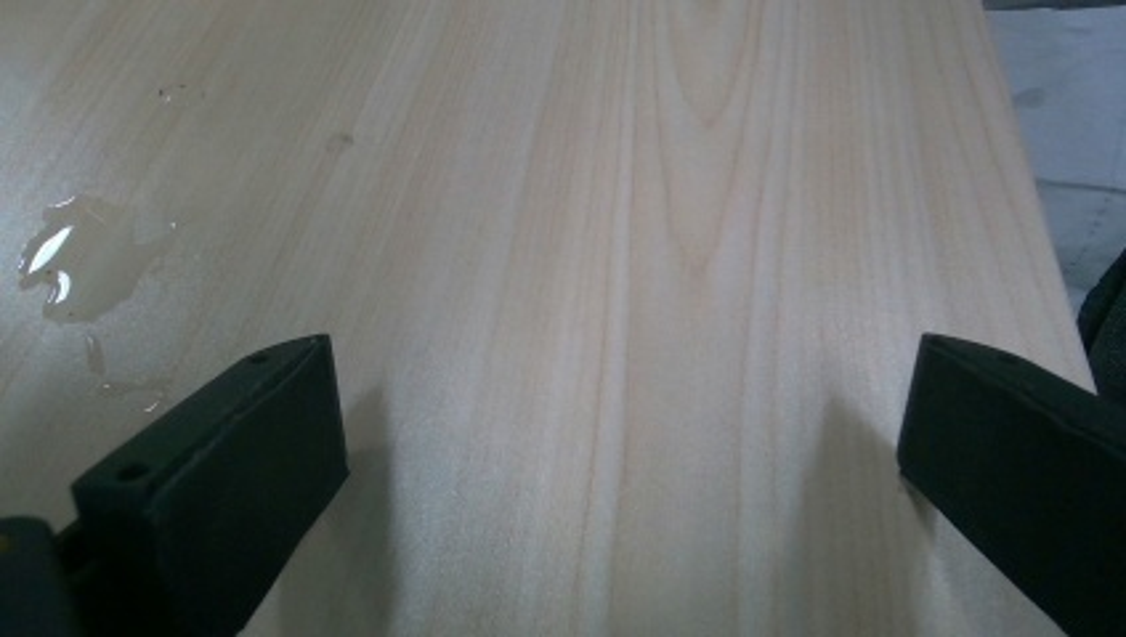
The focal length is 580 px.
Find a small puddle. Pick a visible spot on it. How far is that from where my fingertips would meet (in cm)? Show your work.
Where the fingertips would meet: at (612, 357), depth ≈ 11.4 cm
Small puddle: at (80, 253), depth ≈ 11.4 cm
Forward = object depth − fingertip depth = 11.4 − 11.4 = 0.0 cm
Right of the fingertips ≈ -10.6 cm
Down from the fingertips ≈ -2.1 cm
Distance = √(forward² + right² + down²) = √(0.0² + (-10.6)² + (-2.1)²) = 10.8 cm
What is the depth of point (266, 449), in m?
0.067
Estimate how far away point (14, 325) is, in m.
0.106
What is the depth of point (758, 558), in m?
0.089
